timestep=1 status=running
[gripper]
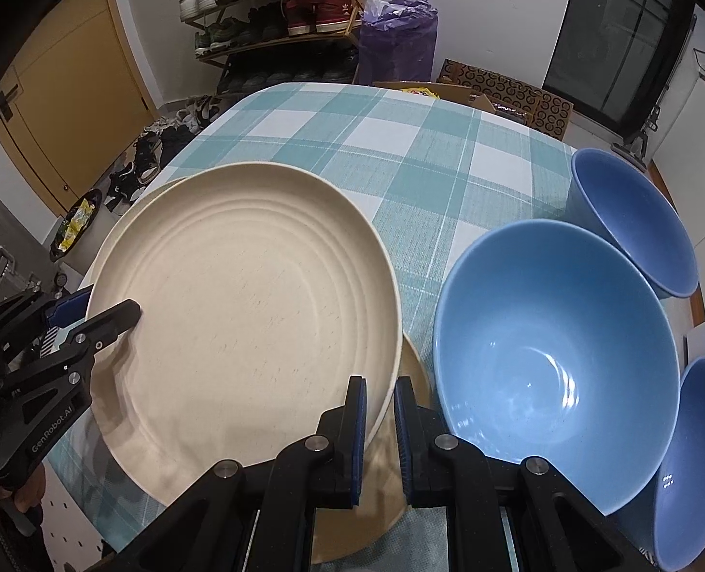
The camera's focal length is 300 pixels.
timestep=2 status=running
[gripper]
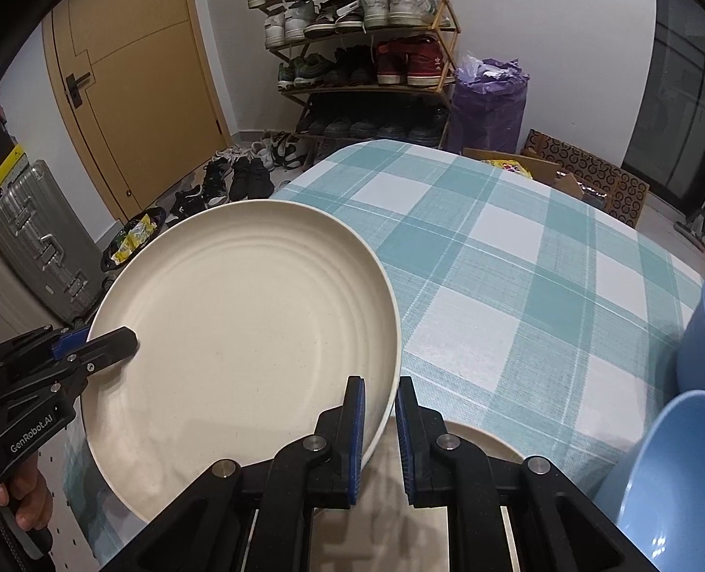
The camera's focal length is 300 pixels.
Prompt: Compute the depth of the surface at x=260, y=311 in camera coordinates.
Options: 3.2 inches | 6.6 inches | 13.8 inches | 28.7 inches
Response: 6.6 inches

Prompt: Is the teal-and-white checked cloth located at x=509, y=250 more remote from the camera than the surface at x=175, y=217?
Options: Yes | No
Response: No

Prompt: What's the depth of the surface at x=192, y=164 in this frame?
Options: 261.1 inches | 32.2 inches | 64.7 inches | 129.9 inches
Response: 64.7 inches

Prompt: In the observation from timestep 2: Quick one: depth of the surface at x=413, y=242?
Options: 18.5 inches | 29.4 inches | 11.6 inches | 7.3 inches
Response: 11.6 inches

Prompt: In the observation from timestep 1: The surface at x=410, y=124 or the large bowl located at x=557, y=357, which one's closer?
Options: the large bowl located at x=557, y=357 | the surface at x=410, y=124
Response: the large bowl located at x=557, y=357

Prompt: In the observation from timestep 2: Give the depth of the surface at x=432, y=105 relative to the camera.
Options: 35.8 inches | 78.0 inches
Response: 35.8 inches

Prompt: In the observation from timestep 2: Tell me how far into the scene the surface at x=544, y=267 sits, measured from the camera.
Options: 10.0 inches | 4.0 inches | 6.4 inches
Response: 10.0 inches

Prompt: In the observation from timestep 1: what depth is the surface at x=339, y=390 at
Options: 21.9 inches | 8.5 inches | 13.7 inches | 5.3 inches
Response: 5.3 inches

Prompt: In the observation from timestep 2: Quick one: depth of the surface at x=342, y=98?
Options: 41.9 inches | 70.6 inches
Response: 41.9 inches

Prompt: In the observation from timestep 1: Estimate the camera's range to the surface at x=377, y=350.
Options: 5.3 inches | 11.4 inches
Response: 5.3 inches

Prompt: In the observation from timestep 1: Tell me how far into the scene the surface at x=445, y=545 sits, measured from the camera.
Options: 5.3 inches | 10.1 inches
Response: 5.3 inches

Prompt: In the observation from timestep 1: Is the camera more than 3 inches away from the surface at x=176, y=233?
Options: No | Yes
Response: Yes

